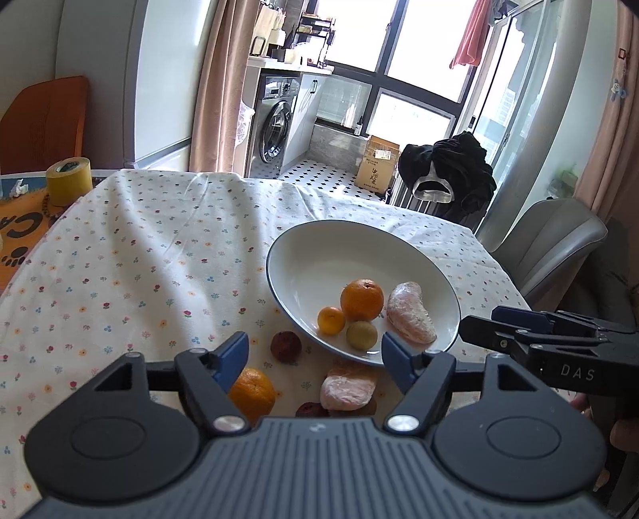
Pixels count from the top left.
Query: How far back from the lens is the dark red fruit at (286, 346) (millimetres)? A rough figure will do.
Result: 234 millimeters.
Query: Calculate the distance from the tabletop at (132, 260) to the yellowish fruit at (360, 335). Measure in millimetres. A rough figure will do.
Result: 244 millimeters.
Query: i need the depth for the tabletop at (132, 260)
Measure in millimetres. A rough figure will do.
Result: 273 millimeters.
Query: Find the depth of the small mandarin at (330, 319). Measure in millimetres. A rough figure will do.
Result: 259 millimeters.
